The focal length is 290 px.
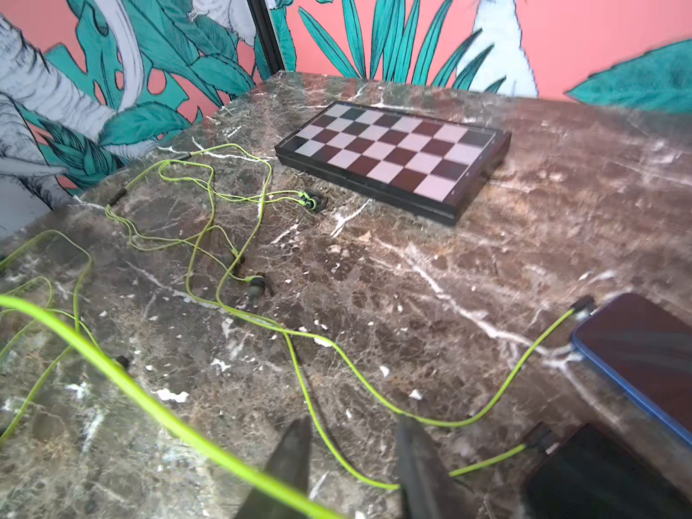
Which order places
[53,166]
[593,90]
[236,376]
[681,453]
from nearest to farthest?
[681,453] → [236,376] → [593,90] → [53,166]

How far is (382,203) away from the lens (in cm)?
35.0

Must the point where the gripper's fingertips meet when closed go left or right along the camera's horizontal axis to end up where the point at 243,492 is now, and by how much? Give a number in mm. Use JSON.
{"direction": "left", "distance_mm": 71}

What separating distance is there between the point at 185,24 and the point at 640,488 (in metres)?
0.861

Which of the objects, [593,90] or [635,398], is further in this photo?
[593,90]

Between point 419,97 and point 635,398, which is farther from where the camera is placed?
point 419,97

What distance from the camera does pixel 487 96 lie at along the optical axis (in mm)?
463

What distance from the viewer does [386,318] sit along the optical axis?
25.4 centimetres

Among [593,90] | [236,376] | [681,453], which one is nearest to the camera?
[681,453]

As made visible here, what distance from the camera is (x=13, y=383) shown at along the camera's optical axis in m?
0.286

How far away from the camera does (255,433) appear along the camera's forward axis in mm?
215

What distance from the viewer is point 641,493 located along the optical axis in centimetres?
15.2

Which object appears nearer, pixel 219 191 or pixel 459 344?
pixel 459 344

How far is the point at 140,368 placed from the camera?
27.0cm

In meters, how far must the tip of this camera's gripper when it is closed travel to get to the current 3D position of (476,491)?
0.133

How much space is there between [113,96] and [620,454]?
807mm

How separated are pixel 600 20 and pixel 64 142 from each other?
33.12 inches

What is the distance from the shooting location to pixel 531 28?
424mm

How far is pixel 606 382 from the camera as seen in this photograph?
19.2cm

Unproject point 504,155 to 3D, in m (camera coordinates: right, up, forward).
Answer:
(0.193, 0.117, 0.353)

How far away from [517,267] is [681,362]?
114 millimetres

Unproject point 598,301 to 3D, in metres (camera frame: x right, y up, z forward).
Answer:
(0.202, -0.031, 0.227)

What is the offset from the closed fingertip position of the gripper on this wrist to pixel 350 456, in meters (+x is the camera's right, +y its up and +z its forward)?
(0.001, -0.072, 0.100)

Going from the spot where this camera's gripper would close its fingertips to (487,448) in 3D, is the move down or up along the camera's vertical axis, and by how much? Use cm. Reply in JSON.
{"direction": "down", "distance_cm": 6.0}

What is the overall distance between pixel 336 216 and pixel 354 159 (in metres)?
0.074

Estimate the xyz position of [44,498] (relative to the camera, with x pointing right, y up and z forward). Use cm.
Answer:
(-22.4, -16.6, 21.5)

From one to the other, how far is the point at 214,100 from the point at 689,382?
840mm
